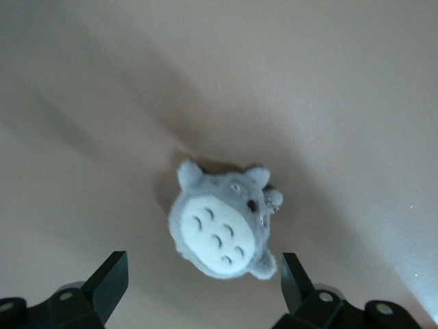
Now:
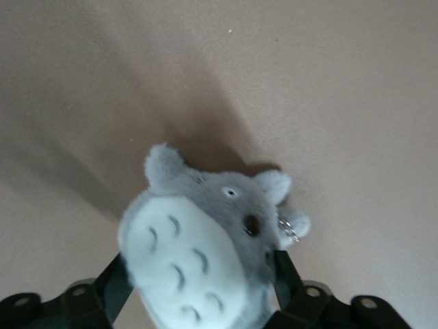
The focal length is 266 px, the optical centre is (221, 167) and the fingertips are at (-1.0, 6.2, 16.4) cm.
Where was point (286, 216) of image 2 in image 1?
[268, 195]
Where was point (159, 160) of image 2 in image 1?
[189, 173]
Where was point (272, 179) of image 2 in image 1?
[257, 173]
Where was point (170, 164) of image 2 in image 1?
[196, 174]
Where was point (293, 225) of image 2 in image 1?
[273, 200]
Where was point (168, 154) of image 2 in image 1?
[193, 168]
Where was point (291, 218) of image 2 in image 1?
[273, 196]
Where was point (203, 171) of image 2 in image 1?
[214, 174]
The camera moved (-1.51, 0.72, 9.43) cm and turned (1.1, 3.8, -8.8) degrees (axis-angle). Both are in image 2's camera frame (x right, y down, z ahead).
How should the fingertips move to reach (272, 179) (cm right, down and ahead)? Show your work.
In image 1: (257, 173)
Lens distortion: small
Without the rotation = (257, 173) rotated by (-1.1, -3.8, 8.8) degrees = (238, 182)
Parallax in x = 238 − 272 = -34 px
Pixels from centre = 238 − 221 = 17 px
Depth = (focal length × move right − pixels from centre × move ahead) ÷ parallax = (266 × (-1.51) − 17 × 9.43) ÷ (-34) = (-401.66 − 160.31) ÷ (-34) = -561.97 ÷ (-34) = 16.5 cm
Right of the camera = (x − centre x) × depth ÷ focal length = (272 − 221) × 16.5 ÷ 266 = 3.2 cm
Down from the camera = (y − centre y) × depth ÷ focal length = (179 − 167) × 16.5 ÷ 266 = 0.7 cm
Offset = (right, down, depth) − fingertips = (3.2, 0.7, 16.5) − (-1.0, 6.2, 16.4) = (4.2, -5.5, 0.1) cm
If I closed now, would that point be between the fingertips? no
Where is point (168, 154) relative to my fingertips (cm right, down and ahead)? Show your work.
In image 1: (193, 168)
Lens distortion: small
Without the rotation = (193, 168) rotated by (-1.1, -3.8, 8.8) degrees = (175, 167)
Parallax in y = 167 − 154 = 13 px
Pixels from centre = 167 − 167 = 0 px
Depth = (focal length × move down − pixels from centre × move ahead) ÷ parallax = (266 × 0.72 − 0 × 9.43) ÷ 13 = (191.52 − 0) ÷ 13 = 191.52 ÷ 13 = 14.7 cm
Right of the camera = (x − centre x) × depth ÷ focal length = (168 − 221) × 14.7 ÷ 266 = -2.9 cm
Down from the camera = (y − centre y) × depth ÷ focal length = (154 − 167) × 14.7 ÷ 266 = -0.7 cm
Offset = (right, down, depth) − fingertips = (-2.9, -0.7, 14.7) − (-1.0, 6.2, 16.4) = (-1.9, -6.9, -1.7) cm
If I closed now, would that point be between the fingertips? no
